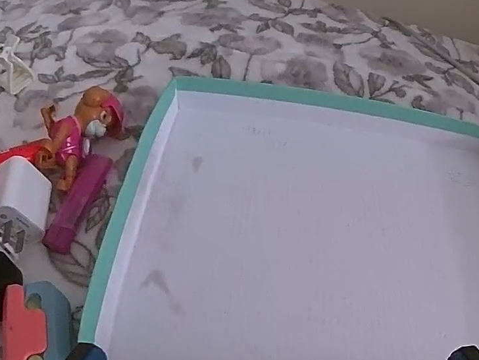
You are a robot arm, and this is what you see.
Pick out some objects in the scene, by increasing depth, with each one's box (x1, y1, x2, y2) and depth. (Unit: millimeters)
1. purple plastic stick: [42, 154, 113, 254]; 229 mm
2. puppy figurine: [35, 86, 123, 192]; 263 mm

